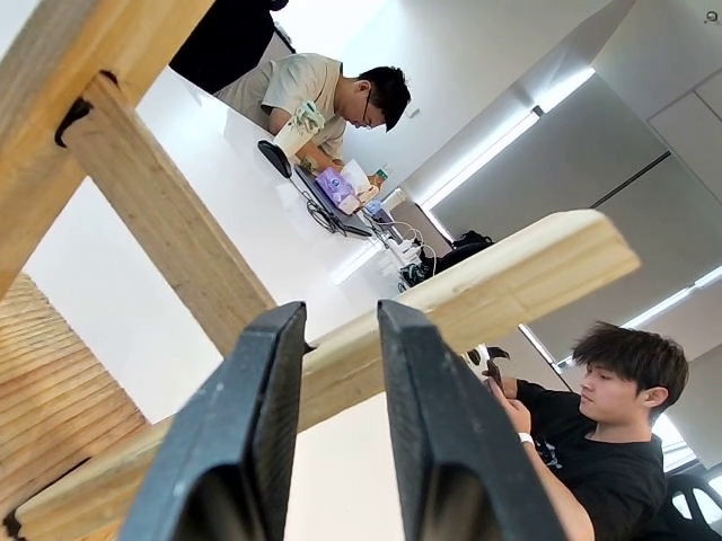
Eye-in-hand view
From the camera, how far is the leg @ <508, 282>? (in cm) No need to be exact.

9

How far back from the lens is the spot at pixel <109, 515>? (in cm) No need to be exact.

12

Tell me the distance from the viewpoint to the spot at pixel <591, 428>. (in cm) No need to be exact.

89

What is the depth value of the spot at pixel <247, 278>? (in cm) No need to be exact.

11

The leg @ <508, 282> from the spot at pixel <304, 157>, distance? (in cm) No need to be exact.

106

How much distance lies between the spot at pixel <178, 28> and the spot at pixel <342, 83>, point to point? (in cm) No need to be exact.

124

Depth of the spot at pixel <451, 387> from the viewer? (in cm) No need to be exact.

6

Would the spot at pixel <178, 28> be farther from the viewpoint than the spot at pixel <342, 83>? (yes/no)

no

